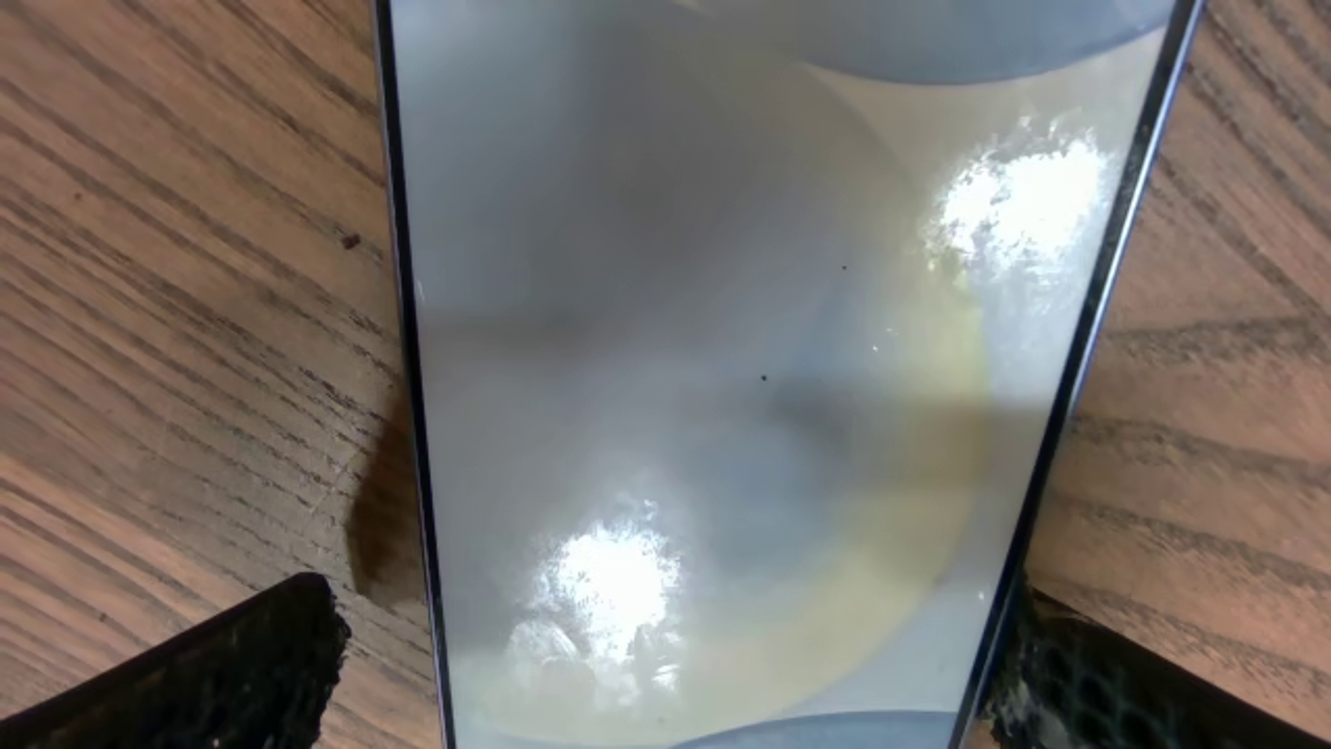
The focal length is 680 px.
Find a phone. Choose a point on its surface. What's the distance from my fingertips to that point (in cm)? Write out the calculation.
Where the fingertips would meet: at (661, 614), depth ≈ 9.5 cm
Phone: at (764, 209), depth ≈ 7.5 cm
Forward = object depth − fingertip depth = 7.5 − 9.5 = -2.0 cm
Right of the fingertips ≈ 1.2 cm
Down from the fingertips ≈ -5.2 cm
Total distance = √(forward² + right² + down²) = √((-2.0)² + 1.2² + (-5.2)²) = 5.7 cm
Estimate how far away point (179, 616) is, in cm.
10.8
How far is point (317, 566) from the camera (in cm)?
10.2
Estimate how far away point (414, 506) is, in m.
0.10
